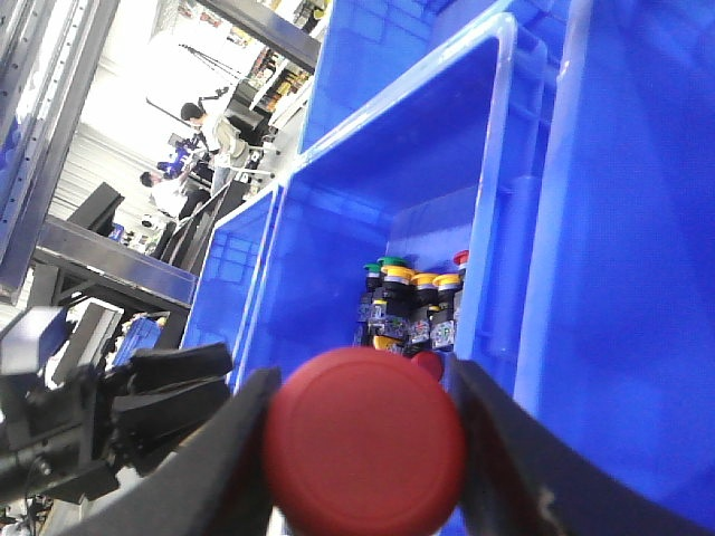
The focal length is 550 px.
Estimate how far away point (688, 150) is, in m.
0.307
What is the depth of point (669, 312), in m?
0.284
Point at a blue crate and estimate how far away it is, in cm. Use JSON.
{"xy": [241, 235], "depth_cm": 108.2}
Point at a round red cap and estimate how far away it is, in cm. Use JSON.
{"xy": [365, 447], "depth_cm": 9.9}
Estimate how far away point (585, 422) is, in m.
0.251
